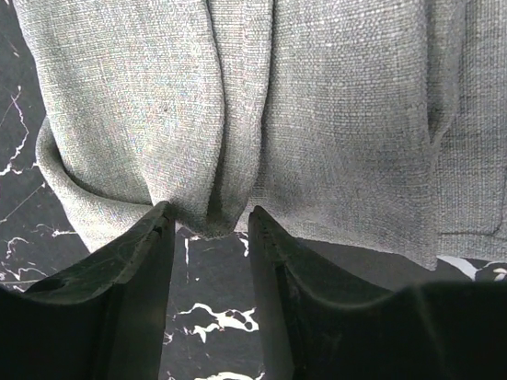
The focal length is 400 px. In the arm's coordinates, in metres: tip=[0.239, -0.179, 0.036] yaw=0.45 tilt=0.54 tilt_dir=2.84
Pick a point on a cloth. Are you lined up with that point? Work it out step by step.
Cloth: pixel (305, 78)
Spot straight below the gripper: (210, 210)
Offset right in the image ≈ 0.028 m
Offset up in the image ≈ 0.052 m
Image right, in the arm's axes = (cos(yaw), sin(yaw)) = (cos(0.45), sin(0.45)) = (0.900, 0.435)
Image up, in the arm's axes = (-sin(yaw), cos(yaw)) = (-0.435, 0.900)
Move = offset right · image right + offset up · image up = 0.028 · (0.900, 0.435) + 0.052 · (-0.435, 0.900) = (0.003, 0.059) m
Goal = tip + move = (0.239, -0.179) + (0.003, 0.059) = (0.242, -0.120) m
Distance to move = √(0.003² + 0.059²) = 0.059 m
Lined up (within 0.02 m)? 0.059 ≥ 0.02, so no
